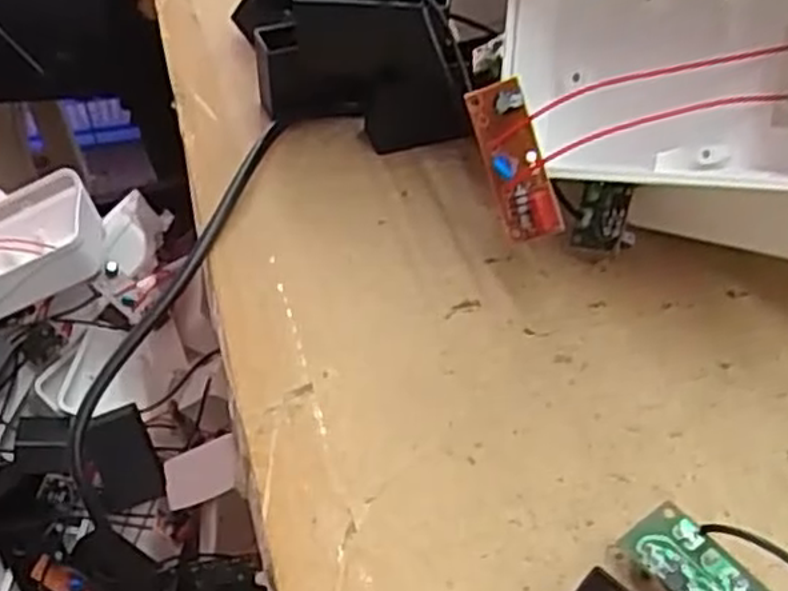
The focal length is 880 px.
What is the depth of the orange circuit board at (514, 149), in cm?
25.0
